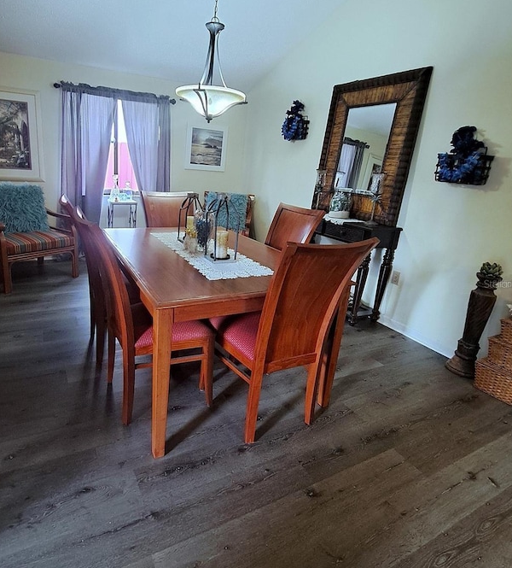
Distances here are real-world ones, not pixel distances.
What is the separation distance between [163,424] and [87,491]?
366 millimetres

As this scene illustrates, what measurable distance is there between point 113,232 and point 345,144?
2.30 metres

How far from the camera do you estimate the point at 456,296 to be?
9.23 ft

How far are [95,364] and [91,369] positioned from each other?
6 cm

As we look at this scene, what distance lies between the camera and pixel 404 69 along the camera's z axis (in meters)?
3.01

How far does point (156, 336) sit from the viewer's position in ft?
4.91

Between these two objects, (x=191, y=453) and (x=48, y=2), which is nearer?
(x=191, y=453)

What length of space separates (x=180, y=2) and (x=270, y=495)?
3703 millimetres

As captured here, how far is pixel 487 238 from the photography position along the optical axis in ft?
8.50

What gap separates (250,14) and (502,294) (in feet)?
10.4

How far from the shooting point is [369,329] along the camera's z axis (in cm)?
324

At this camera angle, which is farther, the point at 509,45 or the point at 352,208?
the point at 352,208

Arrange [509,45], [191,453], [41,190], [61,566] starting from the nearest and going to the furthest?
[61,566] → [191,453] → [509,45] → [41,190]

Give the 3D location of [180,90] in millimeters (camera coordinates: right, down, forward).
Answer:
(-433, -1111, 2140)

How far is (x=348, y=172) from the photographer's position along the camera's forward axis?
356 cm

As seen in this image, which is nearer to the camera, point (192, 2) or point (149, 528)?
point (149, 528)

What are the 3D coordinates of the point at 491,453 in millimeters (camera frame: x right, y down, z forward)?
(1194, 862, 1886)

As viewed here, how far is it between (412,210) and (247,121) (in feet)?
9.75

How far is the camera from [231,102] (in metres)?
2.19

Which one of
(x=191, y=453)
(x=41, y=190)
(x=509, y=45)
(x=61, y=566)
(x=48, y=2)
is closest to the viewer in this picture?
(x=61, y=566)

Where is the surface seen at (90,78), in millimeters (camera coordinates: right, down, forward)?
(-1826, -2265, 4115)

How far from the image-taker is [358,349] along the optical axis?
112 inches

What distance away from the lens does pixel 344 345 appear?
290cm
